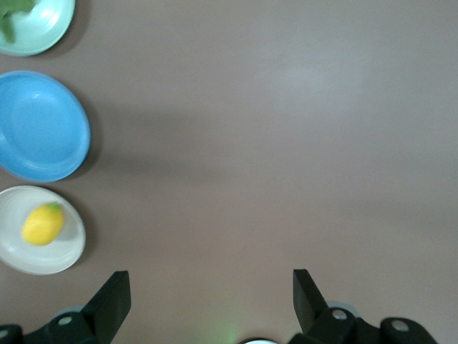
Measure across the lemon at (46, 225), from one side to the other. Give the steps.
Actual size ≈ 6.3 cm
Opposite edges: (29, 213), (58, 234)
Apparent size = √((58 - 29)² + (234 - 213)²) = 36 px
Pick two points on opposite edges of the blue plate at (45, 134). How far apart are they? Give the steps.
Actual size ≈ 19.4 cm
Opposite edges: (45, 75), (45, 181)
Apparent size = 181 - 75 = 106 px
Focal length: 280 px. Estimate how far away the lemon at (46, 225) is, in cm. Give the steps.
Distance from the camera = focal length · actual size / apparent size = 280 · 6.3 / 36 = 49.0 cm
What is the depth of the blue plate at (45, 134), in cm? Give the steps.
Distance from the camera = focal length · actual size / apparent size = 280 · 19.4 / 106 = 51.2 cm
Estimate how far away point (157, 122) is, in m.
0.515
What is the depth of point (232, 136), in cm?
52.3
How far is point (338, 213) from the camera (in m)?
0.570
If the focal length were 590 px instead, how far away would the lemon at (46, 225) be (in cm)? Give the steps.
Distance from the camera = focal length · actual size / apparent size = 590 · 6.3 / 36 = 103.2 cm
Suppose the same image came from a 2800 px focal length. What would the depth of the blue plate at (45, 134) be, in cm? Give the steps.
Distance from the camera = focal length · actual size / apparent size = 2800 · 19.4 / 106 = 512.5 cm
